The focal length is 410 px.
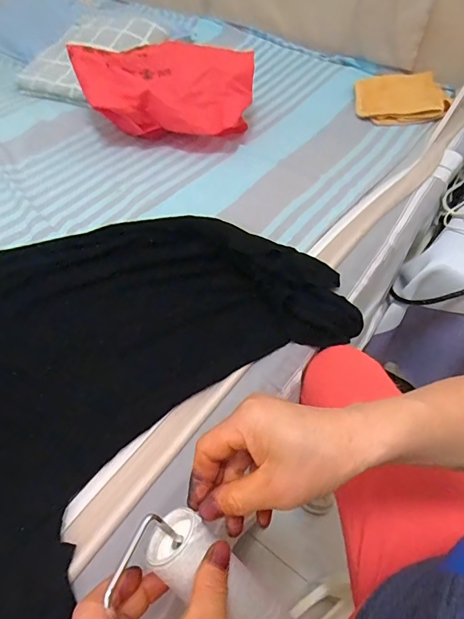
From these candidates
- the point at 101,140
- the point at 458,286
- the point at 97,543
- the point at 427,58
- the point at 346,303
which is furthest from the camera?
the point at 427,58

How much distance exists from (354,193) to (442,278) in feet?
0.720

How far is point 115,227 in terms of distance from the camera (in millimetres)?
665

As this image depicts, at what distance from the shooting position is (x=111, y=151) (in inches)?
33.20

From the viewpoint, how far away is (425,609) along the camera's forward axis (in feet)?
0.818

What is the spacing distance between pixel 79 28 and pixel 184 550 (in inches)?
48.80

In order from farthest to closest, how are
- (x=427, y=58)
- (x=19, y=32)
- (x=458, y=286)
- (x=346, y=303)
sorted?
(x=19, y=32)
(x=427, y=58)
(x=458, y=286)
(x=346, y=303)

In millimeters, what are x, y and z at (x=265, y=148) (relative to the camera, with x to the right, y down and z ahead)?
(73, -347, 885)

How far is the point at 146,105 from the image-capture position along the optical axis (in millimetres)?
789

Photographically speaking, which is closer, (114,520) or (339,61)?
(114,520)

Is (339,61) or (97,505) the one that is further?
(339,61)

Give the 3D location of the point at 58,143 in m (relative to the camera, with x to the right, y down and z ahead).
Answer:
(-0.376, -0.361, 0.889)

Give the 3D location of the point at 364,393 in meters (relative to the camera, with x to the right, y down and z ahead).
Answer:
(0.184, 0.117, 0.570)

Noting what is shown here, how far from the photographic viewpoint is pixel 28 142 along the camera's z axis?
2.849 ft

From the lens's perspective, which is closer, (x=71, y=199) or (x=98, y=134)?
(x=71, y=199)

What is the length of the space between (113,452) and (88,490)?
4.5cm

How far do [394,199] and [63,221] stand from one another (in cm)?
60.8

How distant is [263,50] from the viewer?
1.168 m

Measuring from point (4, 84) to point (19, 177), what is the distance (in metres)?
0.416

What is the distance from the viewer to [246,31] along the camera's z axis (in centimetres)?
119.1

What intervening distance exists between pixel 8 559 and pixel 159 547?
17.8 centimetres

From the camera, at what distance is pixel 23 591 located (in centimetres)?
35.6

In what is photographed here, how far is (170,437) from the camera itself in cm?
46.0
